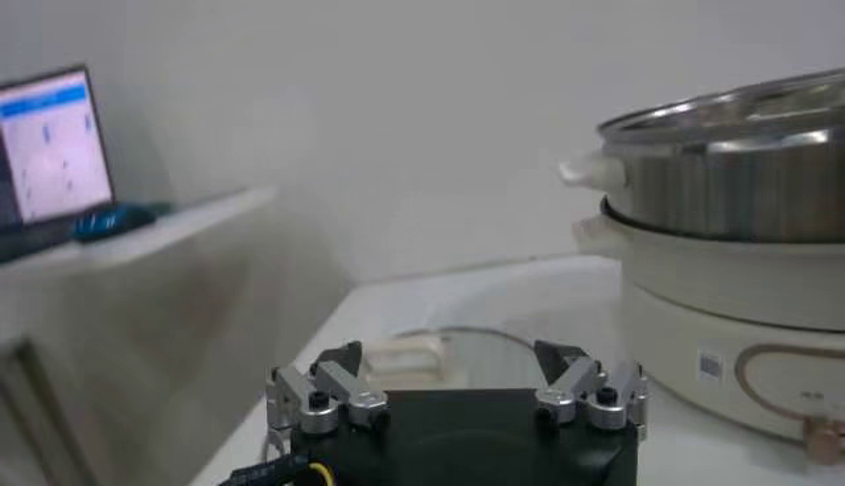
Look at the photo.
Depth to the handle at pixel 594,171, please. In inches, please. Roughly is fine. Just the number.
14
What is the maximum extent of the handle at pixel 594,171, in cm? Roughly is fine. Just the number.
6
